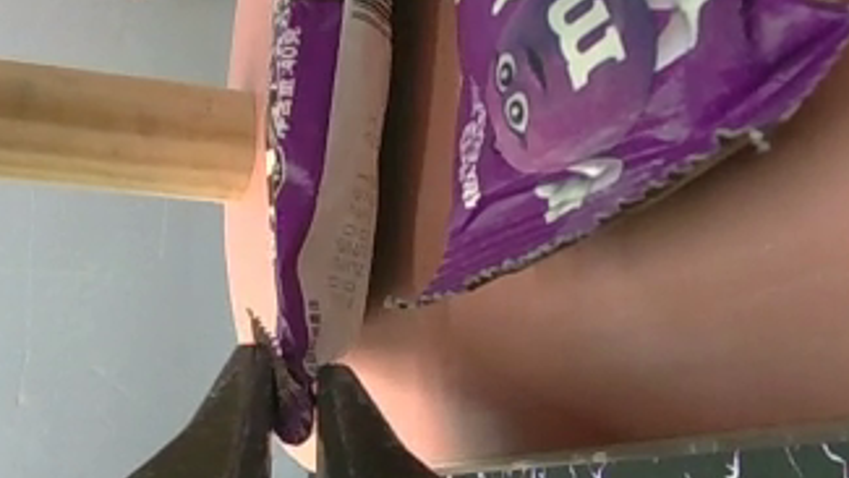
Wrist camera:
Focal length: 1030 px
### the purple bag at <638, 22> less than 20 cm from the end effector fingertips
yes

